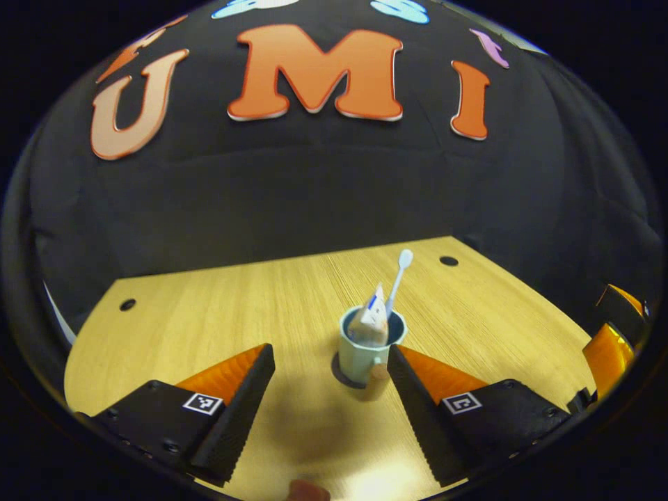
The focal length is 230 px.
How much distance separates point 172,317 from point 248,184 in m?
0.32

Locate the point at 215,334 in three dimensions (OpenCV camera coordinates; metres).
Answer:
(-0.193, 0.151, 0.313)

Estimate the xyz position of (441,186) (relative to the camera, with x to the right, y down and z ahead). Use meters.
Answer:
(0.249, -0.174, 0.476)

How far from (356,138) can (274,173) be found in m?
0.16

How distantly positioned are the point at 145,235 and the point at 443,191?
0.68 metres

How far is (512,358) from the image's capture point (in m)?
0.24

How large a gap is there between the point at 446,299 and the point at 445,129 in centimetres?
40.6

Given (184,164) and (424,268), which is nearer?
(184,164)

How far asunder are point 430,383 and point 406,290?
0.34 m

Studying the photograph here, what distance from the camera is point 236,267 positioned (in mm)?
491

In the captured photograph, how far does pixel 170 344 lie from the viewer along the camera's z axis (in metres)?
0.28

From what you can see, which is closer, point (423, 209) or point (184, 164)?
point (184, 164)

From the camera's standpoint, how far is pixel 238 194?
38.1 centimetres

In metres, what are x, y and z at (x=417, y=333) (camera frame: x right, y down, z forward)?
(0.128, 0.142, 0.313)

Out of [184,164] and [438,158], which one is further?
[438,158]

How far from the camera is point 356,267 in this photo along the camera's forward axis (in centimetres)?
49.0

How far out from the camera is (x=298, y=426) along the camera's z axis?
0.18 meters

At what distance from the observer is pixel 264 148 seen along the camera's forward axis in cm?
34.3

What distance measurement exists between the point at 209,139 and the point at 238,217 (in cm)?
18.2

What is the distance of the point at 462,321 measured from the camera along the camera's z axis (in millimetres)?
330

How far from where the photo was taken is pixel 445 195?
1.624ft
